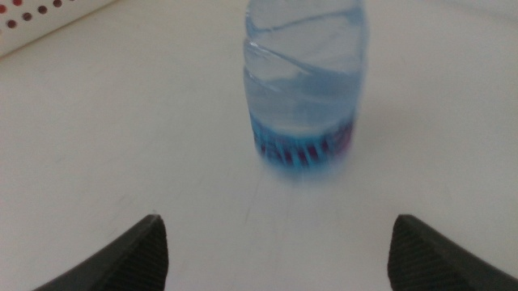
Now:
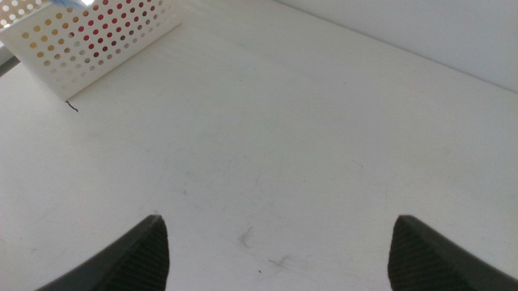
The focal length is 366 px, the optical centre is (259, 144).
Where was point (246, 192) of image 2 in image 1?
[215, 242]
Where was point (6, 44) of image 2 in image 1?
out of view
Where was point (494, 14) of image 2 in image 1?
out of view
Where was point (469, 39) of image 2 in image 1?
out of view
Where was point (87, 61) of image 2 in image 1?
out of view
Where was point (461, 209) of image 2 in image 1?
out of view
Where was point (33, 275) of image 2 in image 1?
out of view
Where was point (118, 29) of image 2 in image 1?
out of view
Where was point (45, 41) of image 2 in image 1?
out of view
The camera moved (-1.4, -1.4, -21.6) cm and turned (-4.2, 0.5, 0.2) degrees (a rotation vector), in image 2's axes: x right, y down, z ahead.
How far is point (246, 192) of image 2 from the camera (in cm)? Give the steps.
Same point in image 1: (215, 242)
Lens distortion: small
Without the rotation = (215, 242) rotated by (4.2, -0.5, -0.2) degrees = (213, 214)
Disparity in x = 213 - 246 = -33 px
Pixels from centre = 213 - 259 = -46 px
Depth = (focal length * move right - pixels from centre * move ahead) / disparity = (366 * (-1.4) - (-46) * (-21.6)) / (-33) = (-512.4 - 993.6) / (-33) = -1506 / (-33) = 45.6 cm
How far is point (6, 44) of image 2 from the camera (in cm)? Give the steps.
Same point in image 1: out of view, so can't triangulate
Depth by eye ~ 44.5 cm
